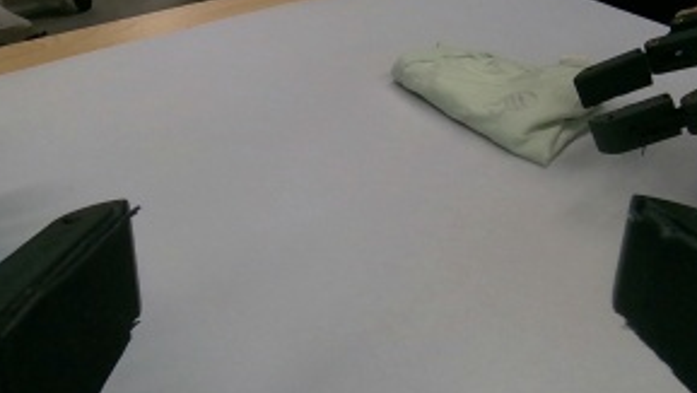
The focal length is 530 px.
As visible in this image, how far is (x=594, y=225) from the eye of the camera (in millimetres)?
298

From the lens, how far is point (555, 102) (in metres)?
0.35

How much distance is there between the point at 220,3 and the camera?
547 millimetres

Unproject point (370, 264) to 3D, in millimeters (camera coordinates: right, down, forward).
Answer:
(10, 34, 262)

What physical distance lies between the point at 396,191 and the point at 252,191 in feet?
0.27

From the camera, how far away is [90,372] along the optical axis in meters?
0.07

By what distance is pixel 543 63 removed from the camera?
0.45m

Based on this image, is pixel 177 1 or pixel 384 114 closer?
pixel 384 114

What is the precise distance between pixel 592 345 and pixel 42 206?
282 millimetres

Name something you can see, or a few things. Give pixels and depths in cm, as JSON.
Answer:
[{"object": "cloth", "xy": [493, 97], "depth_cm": 35.7}]

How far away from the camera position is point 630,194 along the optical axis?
321 mm

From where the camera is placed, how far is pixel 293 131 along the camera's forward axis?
34.5cm

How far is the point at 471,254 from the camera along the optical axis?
274mm

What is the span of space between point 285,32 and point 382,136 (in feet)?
0.56

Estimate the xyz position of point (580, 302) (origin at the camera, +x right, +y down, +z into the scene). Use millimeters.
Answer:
(110, 50, 256)

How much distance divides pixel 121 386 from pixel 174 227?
8.9cm

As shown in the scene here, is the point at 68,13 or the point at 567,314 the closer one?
the point at 567,314
